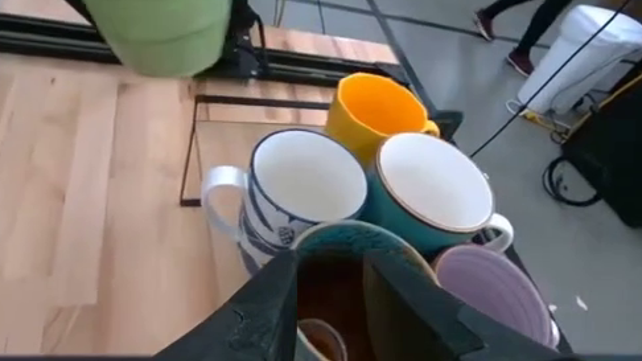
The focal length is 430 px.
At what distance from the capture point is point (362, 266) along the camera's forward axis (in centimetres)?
29.0

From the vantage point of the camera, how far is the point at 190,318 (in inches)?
18.10

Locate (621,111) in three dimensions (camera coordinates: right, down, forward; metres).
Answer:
(1.634, -0.373, 2.434)

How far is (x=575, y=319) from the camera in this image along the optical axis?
1.880 m

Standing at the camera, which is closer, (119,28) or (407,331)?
(407,331)

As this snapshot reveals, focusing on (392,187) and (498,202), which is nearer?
(392,187)

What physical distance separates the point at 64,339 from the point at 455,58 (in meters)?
3.246

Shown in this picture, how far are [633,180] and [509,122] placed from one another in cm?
72.0

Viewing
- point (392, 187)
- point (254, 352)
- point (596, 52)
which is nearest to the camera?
point (254, 352)

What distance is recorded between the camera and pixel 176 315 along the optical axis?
0.455 metres

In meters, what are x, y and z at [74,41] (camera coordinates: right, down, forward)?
(-0.404, -0.228, 0.680)

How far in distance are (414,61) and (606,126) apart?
120.2 centimetres

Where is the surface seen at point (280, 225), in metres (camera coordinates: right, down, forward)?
(-0.027, 0.030, 0.280)

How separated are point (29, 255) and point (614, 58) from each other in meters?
3.160

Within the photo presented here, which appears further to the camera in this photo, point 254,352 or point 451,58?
point 451,58

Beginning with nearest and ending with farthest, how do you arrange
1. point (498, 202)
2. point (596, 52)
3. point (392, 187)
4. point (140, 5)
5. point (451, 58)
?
point (140, 5)
point (392, 187)
point (498, 202)
point (596, 52)
point (451, 58)

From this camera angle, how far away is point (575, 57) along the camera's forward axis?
267.0cm

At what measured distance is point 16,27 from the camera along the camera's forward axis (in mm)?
653

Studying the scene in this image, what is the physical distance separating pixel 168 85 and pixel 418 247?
1.821ft

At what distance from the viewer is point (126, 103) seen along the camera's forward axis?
64.4cm

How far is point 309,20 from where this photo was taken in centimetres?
288.6

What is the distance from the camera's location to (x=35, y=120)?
56.7 cm

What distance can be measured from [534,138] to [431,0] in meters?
1.640
